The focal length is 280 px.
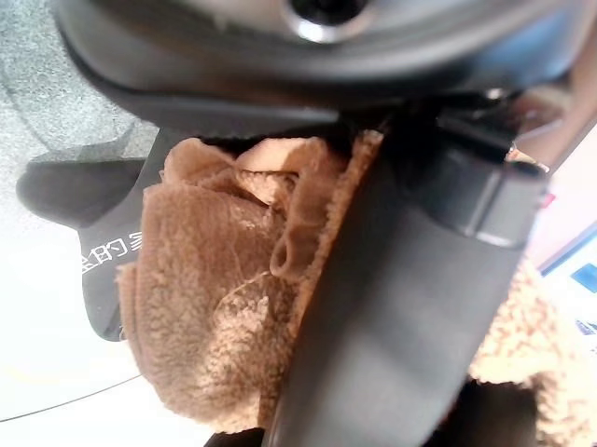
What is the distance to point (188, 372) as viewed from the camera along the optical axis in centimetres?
7.0

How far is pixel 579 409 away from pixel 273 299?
6.1 cm

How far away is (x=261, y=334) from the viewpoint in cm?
6.7

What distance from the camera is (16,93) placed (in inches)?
13.25

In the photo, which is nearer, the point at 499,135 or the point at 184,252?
the point at 499,135

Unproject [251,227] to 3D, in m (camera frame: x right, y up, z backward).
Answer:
(-0.015, 0.002, -0.071)

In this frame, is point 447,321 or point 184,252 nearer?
point 447,321

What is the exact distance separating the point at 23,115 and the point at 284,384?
0.48m

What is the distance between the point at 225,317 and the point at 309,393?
0.03 meters

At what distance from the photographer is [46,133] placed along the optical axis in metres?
0.36

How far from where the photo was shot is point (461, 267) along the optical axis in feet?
0.15

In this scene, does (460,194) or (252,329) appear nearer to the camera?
(460,194)

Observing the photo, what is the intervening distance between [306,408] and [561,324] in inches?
1.95

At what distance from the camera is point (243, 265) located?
0.227 ft

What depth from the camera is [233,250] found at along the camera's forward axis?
0.231 ft

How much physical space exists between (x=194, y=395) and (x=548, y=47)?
9.8cm

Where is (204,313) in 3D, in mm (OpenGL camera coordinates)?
(-26, -19, -70)

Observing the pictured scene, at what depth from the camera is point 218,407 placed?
0.07 m

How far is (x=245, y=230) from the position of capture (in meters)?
0.07

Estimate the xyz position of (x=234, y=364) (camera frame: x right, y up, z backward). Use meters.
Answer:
(-0.018, -0.031, -0.067)
